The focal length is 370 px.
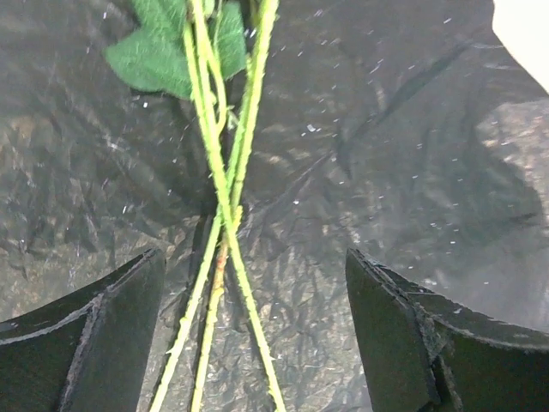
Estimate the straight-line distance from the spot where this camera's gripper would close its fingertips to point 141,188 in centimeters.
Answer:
8.1

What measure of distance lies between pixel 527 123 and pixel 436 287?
152 mm

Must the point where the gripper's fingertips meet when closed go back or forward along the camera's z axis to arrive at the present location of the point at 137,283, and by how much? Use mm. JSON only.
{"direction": "back", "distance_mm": 37}

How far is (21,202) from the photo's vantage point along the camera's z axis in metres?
0.167

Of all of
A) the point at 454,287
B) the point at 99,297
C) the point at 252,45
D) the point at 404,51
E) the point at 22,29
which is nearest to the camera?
the point at 99,297

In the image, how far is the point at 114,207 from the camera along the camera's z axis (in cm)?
18.7

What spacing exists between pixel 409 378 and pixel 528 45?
1.133ft

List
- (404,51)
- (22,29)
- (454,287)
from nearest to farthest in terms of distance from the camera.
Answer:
(22,29) → (404,51) → (454,287)

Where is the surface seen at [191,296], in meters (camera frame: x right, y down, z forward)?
(-0.048, 0.052, 0.210)

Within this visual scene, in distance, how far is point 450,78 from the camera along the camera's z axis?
0.283 m

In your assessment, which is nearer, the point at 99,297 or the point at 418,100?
the point at 99,297

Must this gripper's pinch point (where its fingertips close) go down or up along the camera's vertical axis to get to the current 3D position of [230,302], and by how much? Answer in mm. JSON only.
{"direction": "down", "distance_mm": 39}

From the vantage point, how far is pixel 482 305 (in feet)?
1.019

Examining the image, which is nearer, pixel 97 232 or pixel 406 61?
pixel 97 232

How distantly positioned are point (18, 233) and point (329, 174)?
17.8cm

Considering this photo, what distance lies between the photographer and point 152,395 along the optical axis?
0.681 ft

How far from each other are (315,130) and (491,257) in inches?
7.44

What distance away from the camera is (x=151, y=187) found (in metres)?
0.194

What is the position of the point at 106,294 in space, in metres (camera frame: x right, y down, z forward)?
(-0.042, 0.022, 0.091)

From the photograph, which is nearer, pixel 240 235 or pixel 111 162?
pixel 111 162

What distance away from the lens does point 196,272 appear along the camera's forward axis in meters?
0.211

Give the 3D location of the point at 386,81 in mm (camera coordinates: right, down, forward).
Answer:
(76, -85, 257)

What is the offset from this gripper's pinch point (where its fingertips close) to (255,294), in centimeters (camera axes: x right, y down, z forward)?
(-0.4, 3.6, 8.1)

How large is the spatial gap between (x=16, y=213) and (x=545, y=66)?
0.414 m

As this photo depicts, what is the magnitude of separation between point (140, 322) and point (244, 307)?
118mm

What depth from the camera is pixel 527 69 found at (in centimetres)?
32.4

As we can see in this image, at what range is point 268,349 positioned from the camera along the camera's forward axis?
23.8cm
